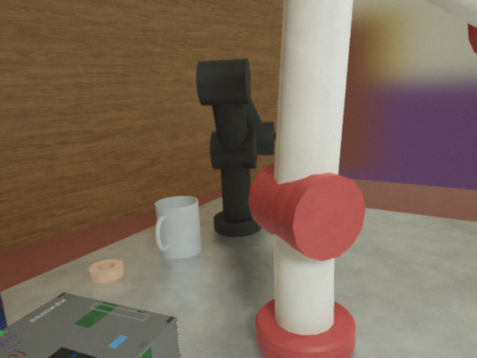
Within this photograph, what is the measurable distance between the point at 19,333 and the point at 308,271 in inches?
14.51

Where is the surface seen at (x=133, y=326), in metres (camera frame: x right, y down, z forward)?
(-0.132, 0.186, 0.498)

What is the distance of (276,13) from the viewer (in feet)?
16.706

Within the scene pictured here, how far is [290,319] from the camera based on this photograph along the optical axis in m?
0.506

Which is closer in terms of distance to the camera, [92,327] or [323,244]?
[323,244]

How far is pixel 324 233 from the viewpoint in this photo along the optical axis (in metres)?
0.455

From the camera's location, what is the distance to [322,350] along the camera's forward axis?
47.8 centimetres

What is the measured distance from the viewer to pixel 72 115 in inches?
135.41

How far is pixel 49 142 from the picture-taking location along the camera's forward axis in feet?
10.933

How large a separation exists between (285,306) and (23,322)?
344mm

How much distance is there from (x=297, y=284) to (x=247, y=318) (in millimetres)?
154

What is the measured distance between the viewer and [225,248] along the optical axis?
2.859ft

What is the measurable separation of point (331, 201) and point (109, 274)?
478mm

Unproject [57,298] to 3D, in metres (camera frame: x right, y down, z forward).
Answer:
(-0.264, 0.174, 0.574)

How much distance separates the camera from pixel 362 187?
4630mm

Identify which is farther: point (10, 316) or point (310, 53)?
point (10, 316)

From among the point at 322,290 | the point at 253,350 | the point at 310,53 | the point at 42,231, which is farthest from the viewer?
the point at 42,231
